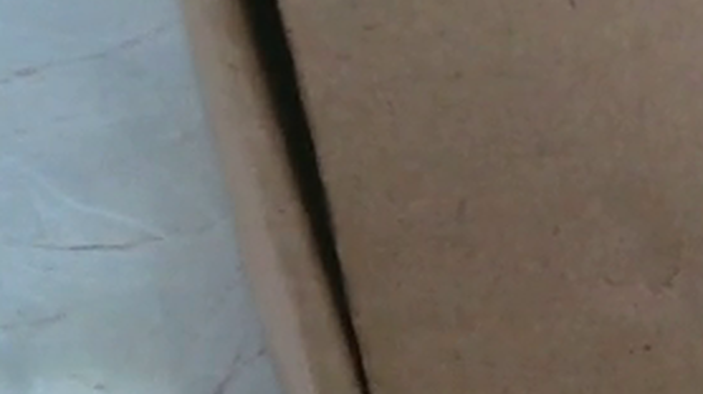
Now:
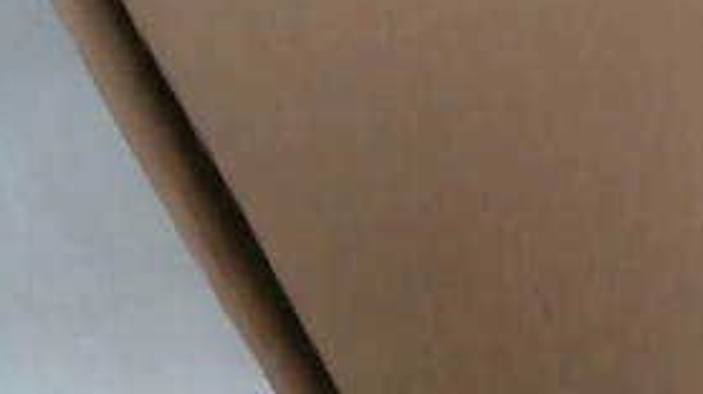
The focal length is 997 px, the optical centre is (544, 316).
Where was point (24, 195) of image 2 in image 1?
out of view
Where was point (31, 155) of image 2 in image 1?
out of view
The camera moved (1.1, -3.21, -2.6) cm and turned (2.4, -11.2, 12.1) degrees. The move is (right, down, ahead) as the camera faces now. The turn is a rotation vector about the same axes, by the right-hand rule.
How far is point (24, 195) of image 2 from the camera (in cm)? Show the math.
Match in image 1: out of view, so can't triangulate
Depth by eye ≈ 15.6 cm
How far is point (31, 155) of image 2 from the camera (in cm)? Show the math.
Match in image 1: out of view, so can't triangulate
Depth by eye ≈ 15.6 cm
